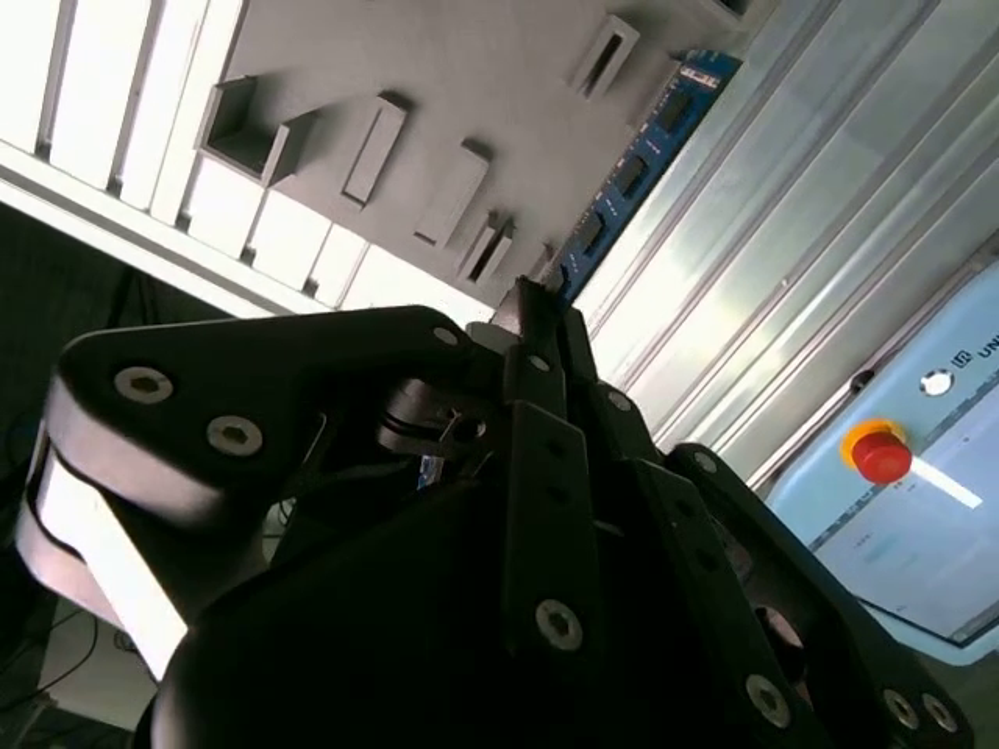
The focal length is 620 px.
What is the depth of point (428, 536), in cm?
7.8
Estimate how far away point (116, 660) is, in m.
1.67
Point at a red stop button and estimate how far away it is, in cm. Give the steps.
Location: (882, 459)
Edges: (871, 434), (894, 480)
Apparent span = √((894 - 871)² + (480 - 434)²) = 51 px
True span ≈ 2.9 cm
Depth = focal length · true span / apparent span = 620 · 2.9 / 51 = 35.3 cm
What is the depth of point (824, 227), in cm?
33.4
